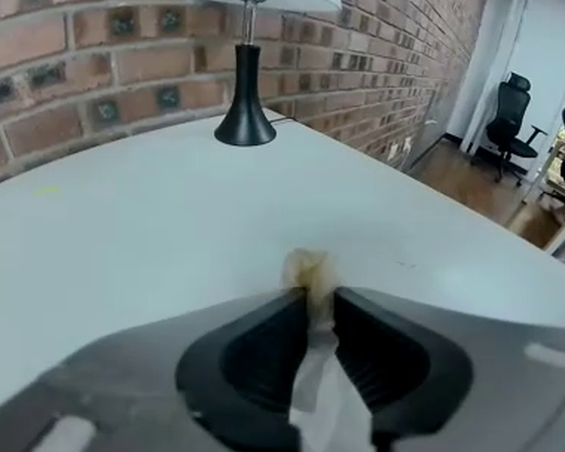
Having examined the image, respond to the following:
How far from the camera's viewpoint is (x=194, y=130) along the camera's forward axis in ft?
1.112

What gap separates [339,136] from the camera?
0.714 metres

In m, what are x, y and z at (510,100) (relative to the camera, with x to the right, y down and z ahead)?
(2.534, -1.270, 1.484)

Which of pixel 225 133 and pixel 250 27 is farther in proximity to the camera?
pixel 225 133

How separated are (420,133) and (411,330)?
46.20 inches

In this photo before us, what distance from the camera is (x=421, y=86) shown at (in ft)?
3.235

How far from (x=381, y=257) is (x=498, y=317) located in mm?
117

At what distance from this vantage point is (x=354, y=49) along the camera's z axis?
0.501 meters

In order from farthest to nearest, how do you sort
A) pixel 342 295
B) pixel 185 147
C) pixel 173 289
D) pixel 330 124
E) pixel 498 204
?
pixel 498 204 → pixel 330 124 → pixel 185 147 → pixel 173 289 → pixel 342 295

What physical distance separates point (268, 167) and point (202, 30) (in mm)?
258

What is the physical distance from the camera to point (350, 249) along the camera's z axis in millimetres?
194

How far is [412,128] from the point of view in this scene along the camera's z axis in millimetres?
1237

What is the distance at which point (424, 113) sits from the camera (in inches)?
49.70

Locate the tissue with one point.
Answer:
[308, 269]

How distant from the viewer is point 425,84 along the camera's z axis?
3.354 ft

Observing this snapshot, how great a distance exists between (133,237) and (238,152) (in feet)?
0.572

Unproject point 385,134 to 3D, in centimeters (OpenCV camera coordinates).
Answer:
(51.3, -44.3, 97.8)

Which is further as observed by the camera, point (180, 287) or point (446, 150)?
point (446, 150)
